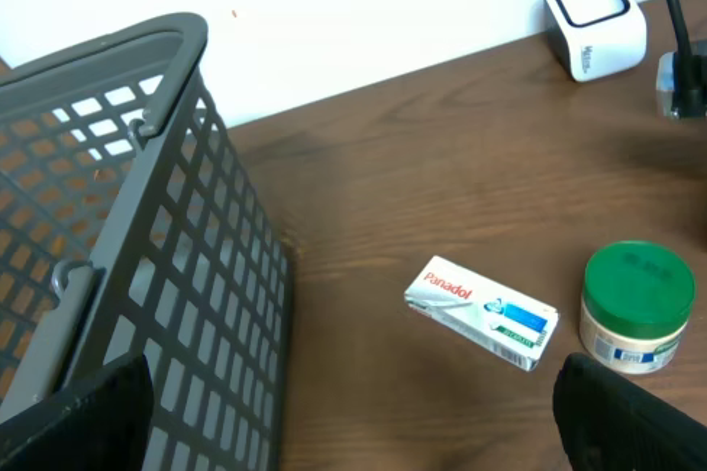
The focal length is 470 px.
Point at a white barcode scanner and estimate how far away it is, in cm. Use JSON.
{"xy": [597, 23], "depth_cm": 54.0}
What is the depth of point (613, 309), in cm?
30.5
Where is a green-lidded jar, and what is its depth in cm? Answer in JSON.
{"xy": [638, 289], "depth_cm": 30.8}
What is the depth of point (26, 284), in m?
0.44
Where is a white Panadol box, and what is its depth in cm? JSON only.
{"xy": [481, 307], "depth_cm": 39.2}
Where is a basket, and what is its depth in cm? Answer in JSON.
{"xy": [34, 170], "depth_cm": 43.8}
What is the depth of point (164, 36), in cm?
34.1
